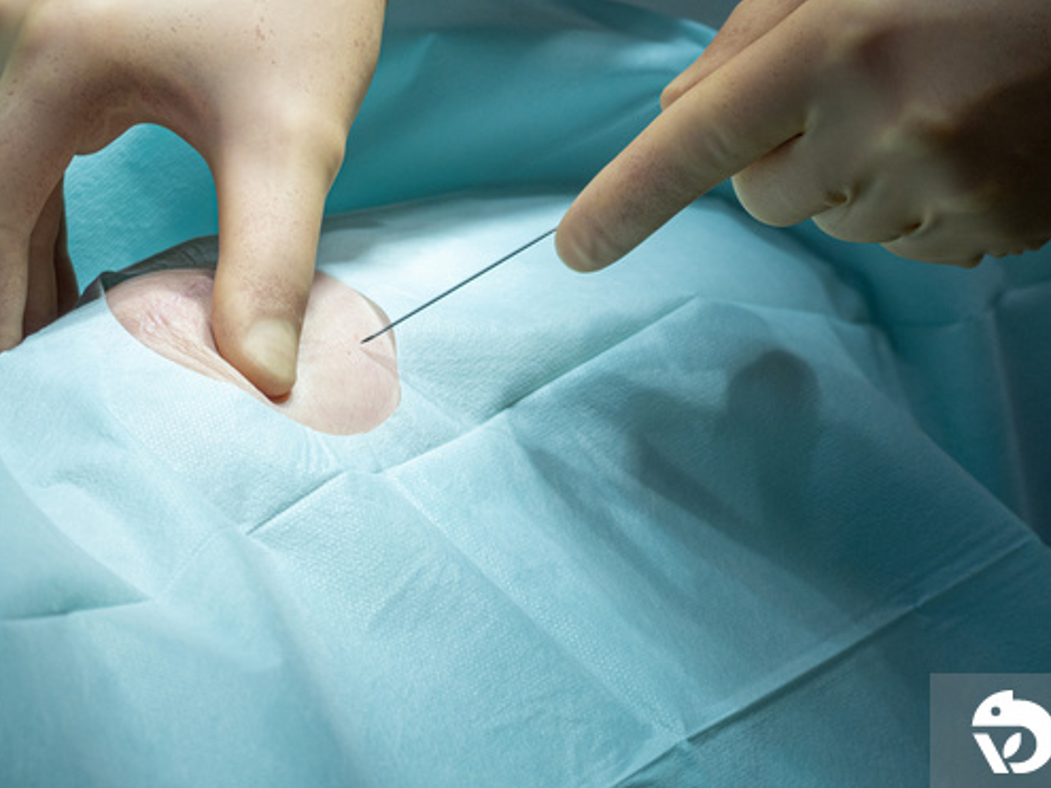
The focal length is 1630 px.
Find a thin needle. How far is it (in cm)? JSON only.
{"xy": [461, 283], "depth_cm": 42.4}
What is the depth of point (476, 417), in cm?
40.3
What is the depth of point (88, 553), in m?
0.331
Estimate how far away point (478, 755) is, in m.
0.343
